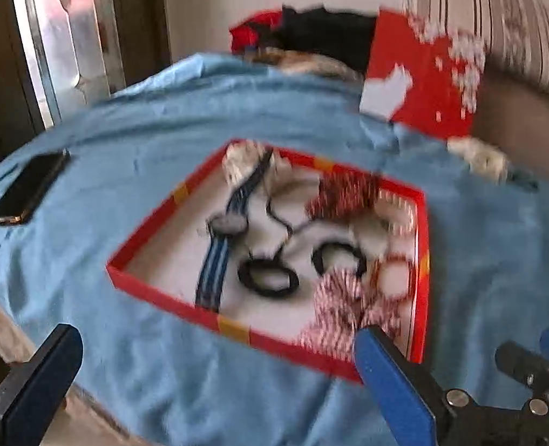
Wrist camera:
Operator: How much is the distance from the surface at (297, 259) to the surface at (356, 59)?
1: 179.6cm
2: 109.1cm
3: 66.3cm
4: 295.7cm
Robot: 3
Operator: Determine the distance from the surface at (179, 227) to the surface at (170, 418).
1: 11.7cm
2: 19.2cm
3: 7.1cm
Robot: 2
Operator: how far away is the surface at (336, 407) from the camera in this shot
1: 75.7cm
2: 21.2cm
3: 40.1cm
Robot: 2
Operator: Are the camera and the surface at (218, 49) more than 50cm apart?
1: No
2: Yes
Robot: 2
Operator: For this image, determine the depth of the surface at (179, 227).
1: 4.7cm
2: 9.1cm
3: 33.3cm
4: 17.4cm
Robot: 3
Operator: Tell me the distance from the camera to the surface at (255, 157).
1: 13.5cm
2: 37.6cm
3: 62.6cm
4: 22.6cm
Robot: 2
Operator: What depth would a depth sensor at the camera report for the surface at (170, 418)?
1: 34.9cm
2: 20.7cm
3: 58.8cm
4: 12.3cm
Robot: 2
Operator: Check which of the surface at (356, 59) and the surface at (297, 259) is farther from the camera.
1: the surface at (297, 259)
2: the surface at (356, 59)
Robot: 2
